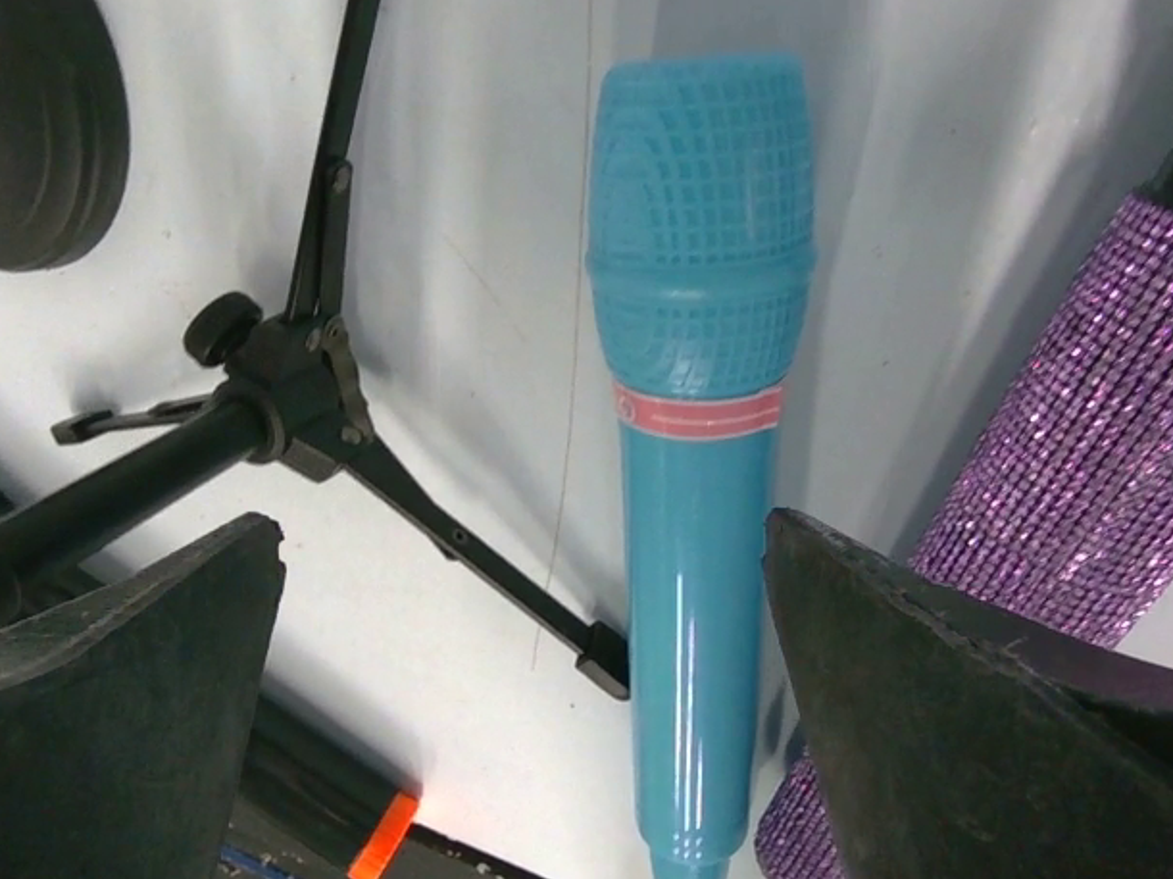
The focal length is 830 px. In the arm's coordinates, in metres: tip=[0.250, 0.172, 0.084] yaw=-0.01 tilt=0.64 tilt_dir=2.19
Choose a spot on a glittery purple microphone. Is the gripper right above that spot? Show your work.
Glittery purple microphone: pixel (1172, 389)
Where the gripper would land: (635, 402)
Gap right in the picture ≈ 0.099 m
Gap up in the picture ≈ 0.029 m
Picture right, in the arm's axes = (cos(yaw), sin(yaw)) = (cos(-0.01), sin(-0.01)) = (1.000, -0.010)
Picture up, in the arm's axes = (-sin(yaw), cos(yaw)) = (0.010, 1.000)
Move = gap right * picture right + gap up * picture up = 0.099 * (1.000, -0.010) + 0.029 * (0.010, 1.000) = (0.099, 0.028) m
New position = tip + move = (0.250, 0.172) + (0.099, 0.028) = (0.349, 0.200) m
Distance to move = sqrt(0.099^2 + 0.028^2) = 0.103 m
Lined up (within 0.02 m)? 0.103 >= 0.02, so no
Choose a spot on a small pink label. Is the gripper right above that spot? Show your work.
Small pink label: pixel (695, 420)
Where the gripper would land: (635, 402)
Gap right in the picture ≈ 0.022 m
Gap up in the picture ≈ 0.012 m (as if seen from straight overhead; perspective puts the point's pixel below the landing spot)
Picture right, in the arm's axes = (cos(yaw), sin(yaw)) = (cos(-0.01), sin(-0.01)) = (1.000, -0.010)
Picture up, in the arm's axes = (-sin(yaw), cos(yaw)) = (0.010, 1.000)
Move = gap right * picture right + gap up * picture up = 0.022 * (1.000, -0.010) + 0.012 * (0.010, 1.000) = (0.022, 0.012) m
New position = tip + move = (0.250, 0.172) + (0.022, 0.012) = (0.272, 0.184) m
Distance to move = sqrt(0.022^2 + 0.012^2) = 0.025 m
Lined up (within 0.02 m)? 0.025 >= 0.02, so no
